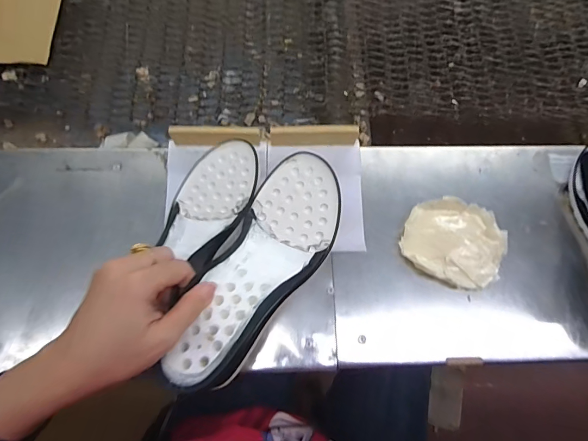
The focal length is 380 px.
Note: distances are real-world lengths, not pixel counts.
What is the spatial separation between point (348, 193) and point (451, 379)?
76.0 cm

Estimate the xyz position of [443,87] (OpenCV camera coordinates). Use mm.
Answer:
(215, -192, 552)

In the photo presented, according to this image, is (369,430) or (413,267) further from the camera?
(369,430)

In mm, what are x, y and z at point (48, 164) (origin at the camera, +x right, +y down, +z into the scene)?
(-303, -69, 473)

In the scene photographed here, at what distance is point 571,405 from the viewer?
1.12m

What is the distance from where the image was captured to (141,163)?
47.3 cm

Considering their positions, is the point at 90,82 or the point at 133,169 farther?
the point at 90,82

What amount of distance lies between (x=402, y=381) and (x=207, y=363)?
0.36m

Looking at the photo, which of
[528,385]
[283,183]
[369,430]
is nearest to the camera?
[283,183]

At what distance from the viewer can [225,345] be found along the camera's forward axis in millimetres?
299

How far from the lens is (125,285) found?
0.27 m

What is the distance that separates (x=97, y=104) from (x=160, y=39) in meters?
0.14

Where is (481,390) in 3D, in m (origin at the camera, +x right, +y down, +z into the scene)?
(0.554, 0.501, 1.130)

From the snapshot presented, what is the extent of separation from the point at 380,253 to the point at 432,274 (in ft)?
0.20

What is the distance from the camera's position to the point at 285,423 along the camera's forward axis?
18.49 inches

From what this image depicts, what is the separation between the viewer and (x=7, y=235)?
0.45 metres

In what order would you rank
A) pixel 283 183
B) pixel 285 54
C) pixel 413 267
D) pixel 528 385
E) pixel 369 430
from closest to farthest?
1. pixel 283 183
2. pixel 413 267
3. pixel 369 430
4. pixel 285 54
5. pixel 528 385

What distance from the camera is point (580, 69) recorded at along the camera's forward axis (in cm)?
57.6

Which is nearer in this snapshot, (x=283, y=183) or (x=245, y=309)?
(x=245, y=309)

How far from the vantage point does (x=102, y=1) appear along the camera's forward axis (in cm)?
60.5

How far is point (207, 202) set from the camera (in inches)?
16.12

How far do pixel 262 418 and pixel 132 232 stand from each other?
0.28 m

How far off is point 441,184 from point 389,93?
0.16m
